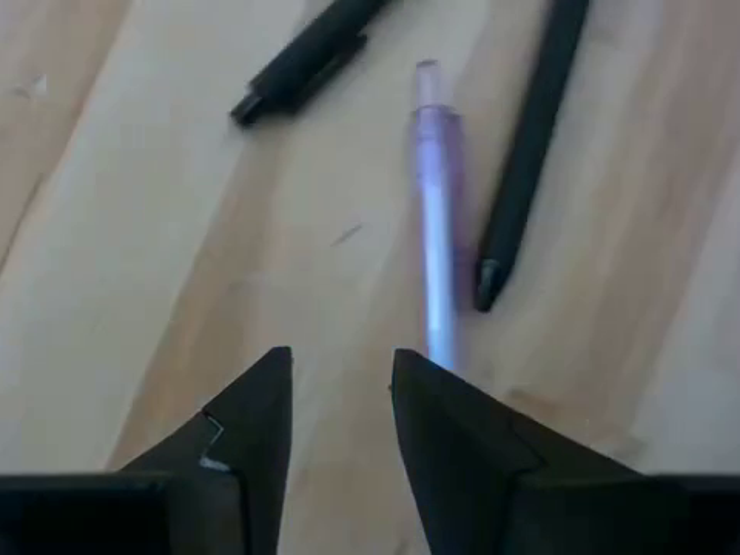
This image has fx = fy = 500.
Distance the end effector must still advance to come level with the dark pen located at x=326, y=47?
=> 1.8 inches
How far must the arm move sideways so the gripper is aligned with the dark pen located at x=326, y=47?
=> 0.1 inches to the left
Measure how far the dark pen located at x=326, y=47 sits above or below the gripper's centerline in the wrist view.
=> 2.7 inches up
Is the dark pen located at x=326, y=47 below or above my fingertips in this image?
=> above
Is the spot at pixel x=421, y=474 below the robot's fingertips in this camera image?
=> yes
